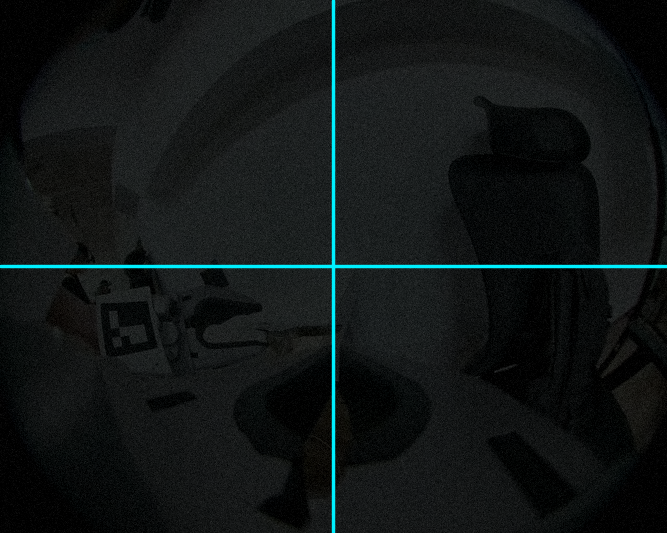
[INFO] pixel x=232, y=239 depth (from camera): 25.5 inches.
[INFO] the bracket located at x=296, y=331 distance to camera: 9.5 inches.
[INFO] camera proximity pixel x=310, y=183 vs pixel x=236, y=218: Pixel x=310, y=183.
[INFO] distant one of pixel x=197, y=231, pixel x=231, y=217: Pixel x=197, y=231.
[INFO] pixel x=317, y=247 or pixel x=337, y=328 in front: Pixel x=337, y=328.
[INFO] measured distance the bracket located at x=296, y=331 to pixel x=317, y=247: 13.4 inches.
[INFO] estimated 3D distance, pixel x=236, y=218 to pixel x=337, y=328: 24.9 inches.
